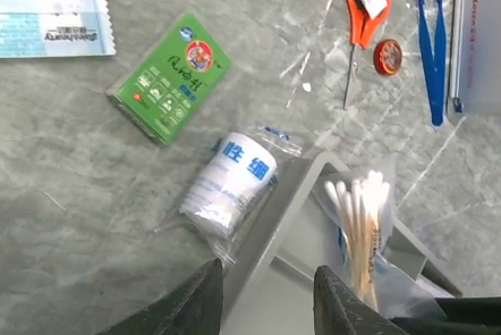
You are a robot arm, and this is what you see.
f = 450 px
- remaining gripper advance to the green packet: 0.12m
- the green packet horizontal side vs hand: Left
